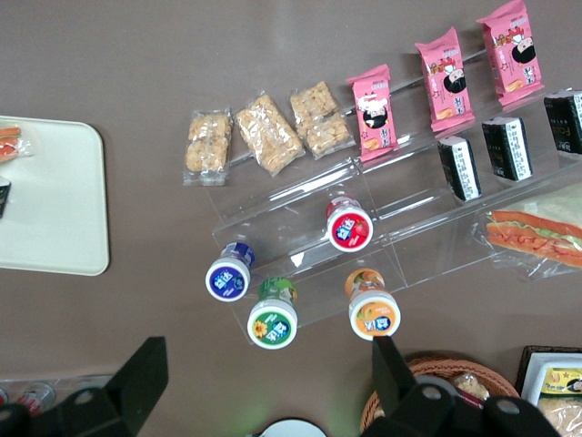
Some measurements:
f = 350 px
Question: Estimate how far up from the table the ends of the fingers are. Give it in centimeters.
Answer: The drop is 43.6 centimetres.

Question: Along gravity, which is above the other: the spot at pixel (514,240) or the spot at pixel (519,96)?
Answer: The spot at pixel (514,240) is higher.

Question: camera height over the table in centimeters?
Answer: It's 57.2 centimetres up.

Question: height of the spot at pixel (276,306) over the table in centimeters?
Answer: It's 22.7 centimetres up.

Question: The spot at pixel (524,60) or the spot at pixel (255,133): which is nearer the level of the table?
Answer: It's the spot at pixel (255,133).

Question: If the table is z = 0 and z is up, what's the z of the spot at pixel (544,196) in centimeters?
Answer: It's 17.6 centimetres up.

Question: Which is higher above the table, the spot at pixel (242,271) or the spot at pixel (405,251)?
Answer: It's the spot at pixel (242,271).

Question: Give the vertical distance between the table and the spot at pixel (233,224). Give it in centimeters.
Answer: Its height is 0.0 centimetres.

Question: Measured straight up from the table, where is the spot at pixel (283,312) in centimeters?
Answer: It's 23.1 centimetres up.

